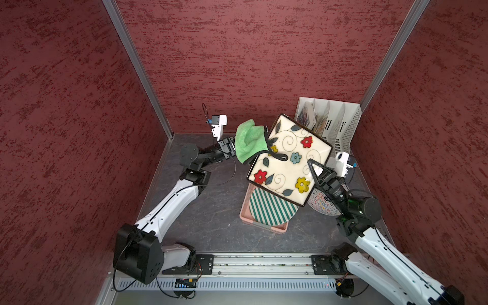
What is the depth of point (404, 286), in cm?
45.5
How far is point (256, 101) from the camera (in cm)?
107.2
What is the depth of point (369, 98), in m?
1.028
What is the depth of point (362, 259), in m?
0.617
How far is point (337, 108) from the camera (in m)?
1.055
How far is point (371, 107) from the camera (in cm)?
102.6
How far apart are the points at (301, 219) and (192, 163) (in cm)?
62.9
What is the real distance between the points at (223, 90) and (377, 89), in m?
0.822
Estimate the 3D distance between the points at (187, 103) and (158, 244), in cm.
84.9
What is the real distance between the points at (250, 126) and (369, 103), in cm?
84.6
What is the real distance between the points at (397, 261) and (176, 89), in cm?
113.6
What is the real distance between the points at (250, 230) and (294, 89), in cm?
76.0
